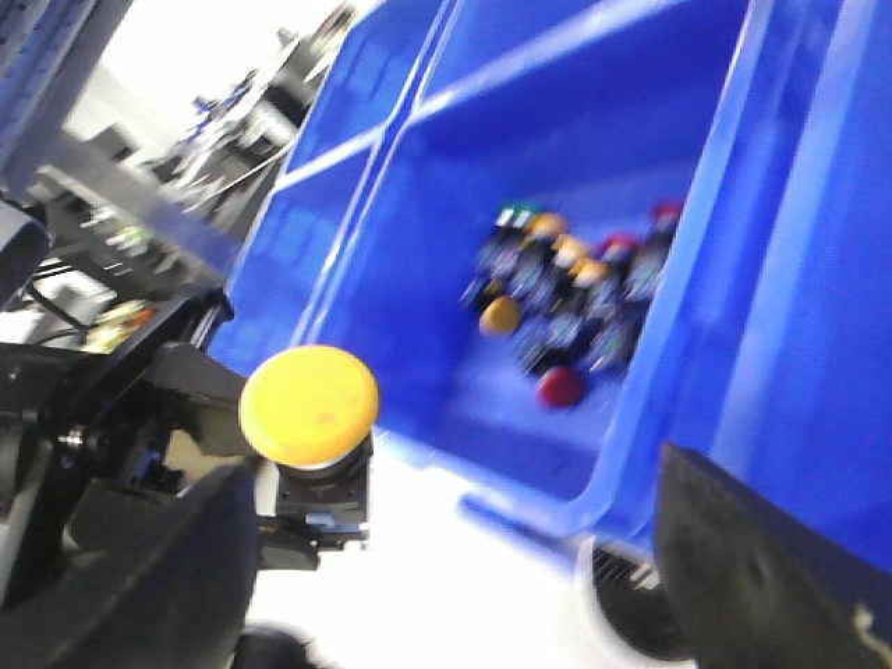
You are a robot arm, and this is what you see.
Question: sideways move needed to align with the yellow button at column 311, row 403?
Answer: Left: 3.9 cm

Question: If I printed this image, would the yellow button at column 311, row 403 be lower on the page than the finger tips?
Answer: No

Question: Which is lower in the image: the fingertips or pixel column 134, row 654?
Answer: Pixel column 134, row 654

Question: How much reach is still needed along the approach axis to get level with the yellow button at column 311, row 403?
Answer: ~7.0 cm

